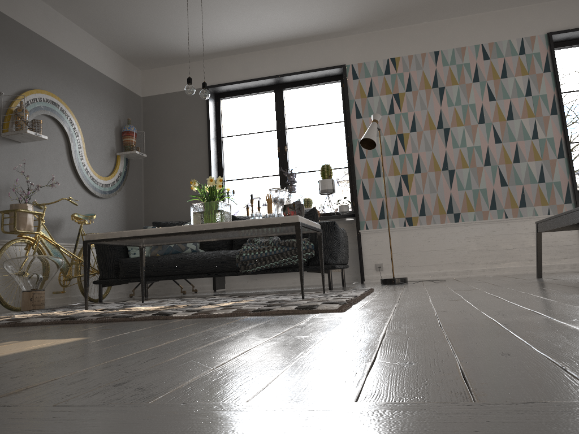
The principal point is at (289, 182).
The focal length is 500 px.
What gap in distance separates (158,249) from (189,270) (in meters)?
0.62

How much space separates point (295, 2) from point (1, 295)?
3943 mm

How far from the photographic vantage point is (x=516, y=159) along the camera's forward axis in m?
5.49

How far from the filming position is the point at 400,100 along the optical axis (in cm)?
590

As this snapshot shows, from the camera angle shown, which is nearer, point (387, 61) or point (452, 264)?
point (452, 264)

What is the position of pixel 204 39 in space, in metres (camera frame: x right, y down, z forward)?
(-1.02, -1.73, 6.03)

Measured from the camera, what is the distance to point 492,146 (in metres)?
5.57

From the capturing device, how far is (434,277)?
5.49m

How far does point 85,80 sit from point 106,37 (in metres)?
0.63

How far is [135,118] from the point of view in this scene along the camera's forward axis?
21.5ft

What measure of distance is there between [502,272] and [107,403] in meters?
5.25

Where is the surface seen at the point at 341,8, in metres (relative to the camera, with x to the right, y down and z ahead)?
(0.58, -1.93, 5.51)

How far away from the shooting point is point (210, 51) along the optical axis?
6355 mm

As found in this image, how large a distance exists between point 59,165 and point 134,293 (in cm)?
190

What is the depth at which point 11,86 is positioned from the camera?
4483 mm

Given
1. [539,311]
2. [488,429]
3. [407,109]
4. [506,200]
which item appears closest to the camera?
[488,429]

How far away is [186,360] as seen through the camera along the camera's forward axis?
1.13m

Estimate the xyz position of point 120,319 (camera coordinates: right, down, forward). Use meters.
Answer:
(-0.80, 0.65, 2.38)

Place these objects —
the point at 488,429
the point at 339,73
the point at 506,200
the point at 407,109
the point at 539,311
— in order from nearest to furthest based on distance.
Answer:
the point at 488,429 → the point at 539,311 → the point at 506,200 → the point at 407,109 → the point at 339,73

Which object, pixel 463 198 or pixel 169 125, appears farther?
pixel 169 125

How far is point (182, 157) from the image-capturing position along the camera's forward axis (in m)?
6.47

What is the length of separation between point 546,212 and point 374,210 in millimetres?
1812

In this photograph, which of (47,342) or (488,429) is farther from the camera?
(47,342)
